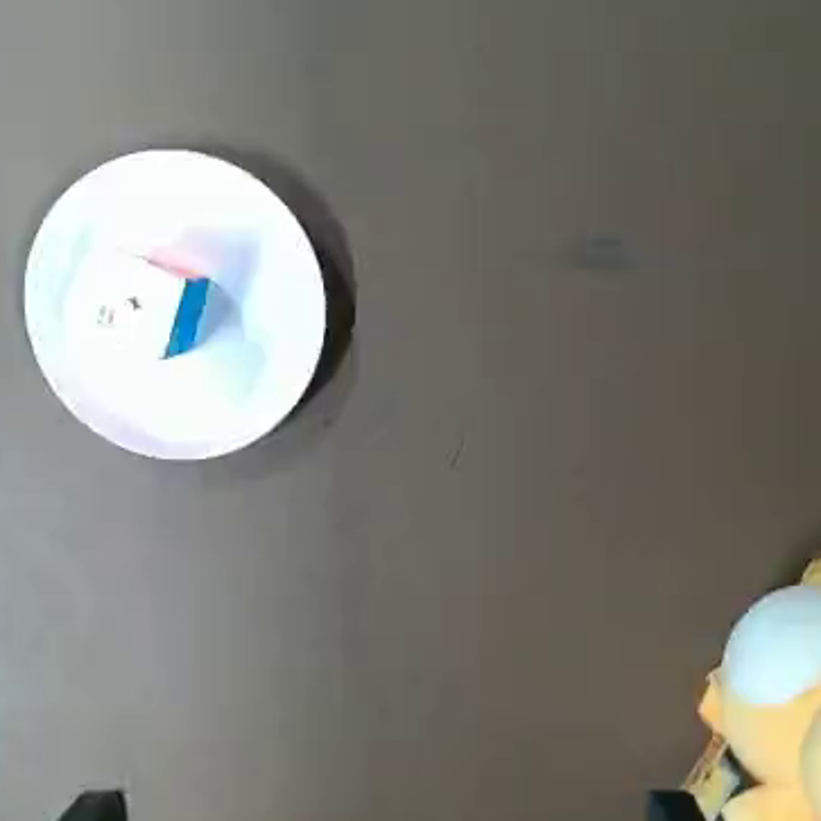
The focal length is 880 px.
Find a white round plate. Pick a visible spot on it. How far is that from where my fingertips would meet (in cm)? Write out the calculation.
Where the fingertips would meet: pixel (396, 797), depth ≈ 15.6 cm
White round plate: pixel (173, 383), depth ≈ 55.2 cm
Forward = object depth - fingertip depth = 55.2 - 15.6 = 39.6 cm
Right of the fingertips ≈ -16.2 cm
Down from the fingertips ≈ -12.2 cm
Straight-line distance = sqrt(forward^2 + right^2 + down^2) = sqrt(39.6^2 + (-16.2)^2 + (-12.2)^2) = 44.5 cm
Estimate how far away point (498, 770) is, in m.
0.603
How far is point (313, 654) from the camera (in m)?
0.590
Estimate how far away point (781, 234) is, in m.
0.533
